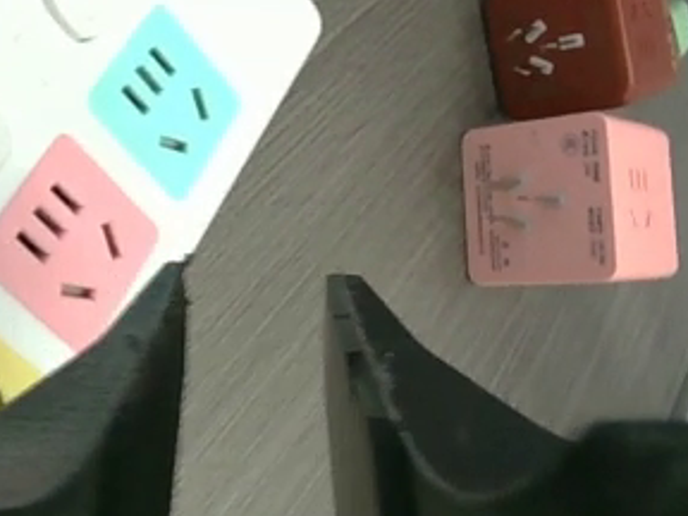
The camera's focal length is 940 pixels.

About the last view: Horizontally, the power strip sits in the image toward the left.
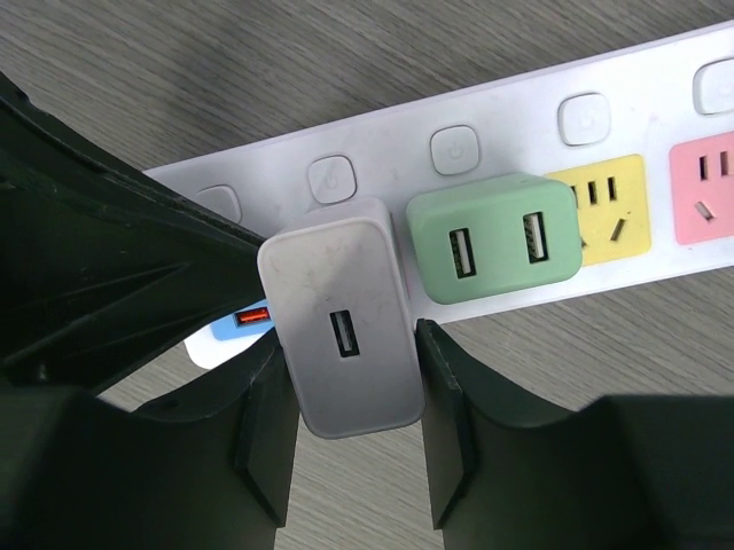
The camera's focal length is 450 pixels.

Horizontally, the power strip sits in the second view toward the right.
